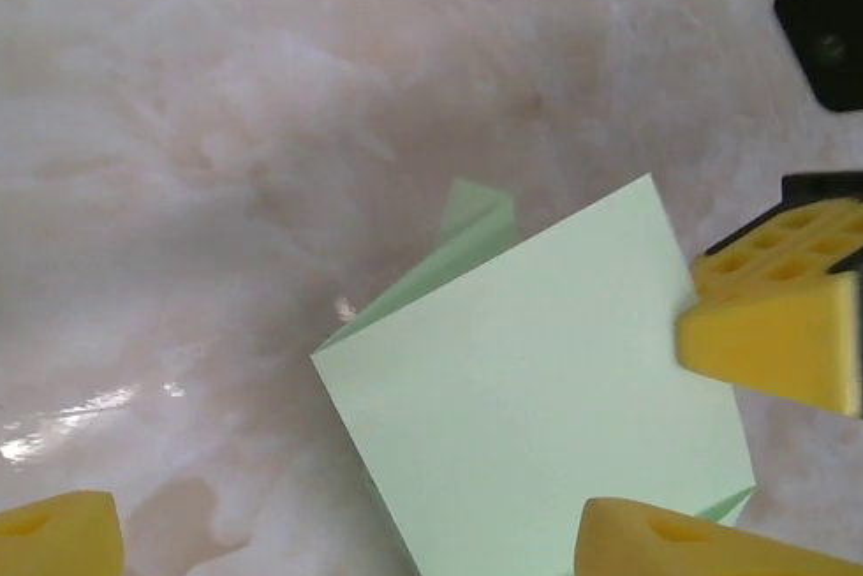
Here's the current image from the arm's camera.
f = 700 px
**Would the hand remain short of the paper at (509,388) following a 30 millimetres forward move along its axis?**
yes

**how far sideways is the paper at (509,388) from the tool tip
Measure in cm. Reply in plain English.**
Lining my fingers up with the paper at (509,388) takes a sideways move of 3.7 centimetres to the right.

